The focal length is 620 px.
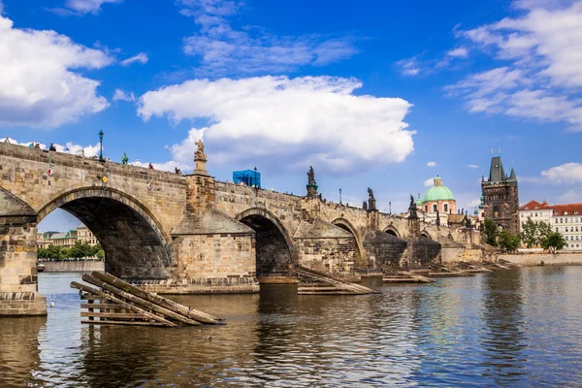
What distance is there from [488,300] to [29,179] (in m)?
24.1

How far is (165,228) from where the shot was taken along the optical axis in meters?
37.2

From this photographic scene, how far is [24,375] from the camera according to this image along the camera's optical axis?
1359 centimetres

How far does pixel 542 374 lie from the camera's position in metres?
13.6

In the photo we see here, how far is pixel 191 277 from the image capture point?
3725cm

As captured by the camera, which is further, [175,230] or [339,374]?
[175,230]

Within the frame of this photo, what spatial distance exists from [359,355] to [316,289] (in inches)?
848

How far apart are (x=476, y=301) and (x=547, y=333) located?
1305 cm

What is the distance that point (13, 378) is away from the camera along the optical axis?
43.5ft

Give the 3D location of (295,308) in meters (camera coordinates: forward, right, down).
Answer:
(28.83, 0.20, 5.33)

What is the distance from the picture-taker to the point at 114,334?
64.3ft

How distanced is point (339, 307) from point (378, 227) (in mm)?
46882

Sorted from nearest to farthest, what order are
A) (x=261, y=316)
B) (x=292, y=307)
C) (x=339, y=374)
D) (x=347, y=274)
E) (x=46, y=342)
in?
1. (x=339, y=374)
2. (x=46, y=342)
3. (x=261, y=316)
4. (x=292, y=307)
5. (x=347, y=274)

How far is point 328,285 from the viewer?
37375mm

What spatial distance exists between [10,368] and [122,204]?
65.7ft

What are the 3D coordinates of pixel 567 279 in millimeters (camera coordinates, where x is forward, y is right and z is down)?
(56375, 25104, 7782)

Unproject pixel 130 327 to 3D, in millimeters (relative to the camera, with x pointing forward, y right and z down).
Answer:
(21062, -5437, 4517)

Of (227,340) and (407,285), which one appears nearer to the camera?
(227,340)

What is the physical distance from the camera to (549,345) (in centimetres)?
1755

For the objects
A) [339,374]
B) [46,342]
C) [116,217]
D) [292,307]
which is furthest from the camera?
[116,217]

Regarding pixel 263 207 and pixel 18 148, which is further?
pixel 263 207

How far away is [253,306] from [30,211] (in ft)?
37.5

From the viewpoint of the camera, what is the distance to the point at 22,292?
23.3m
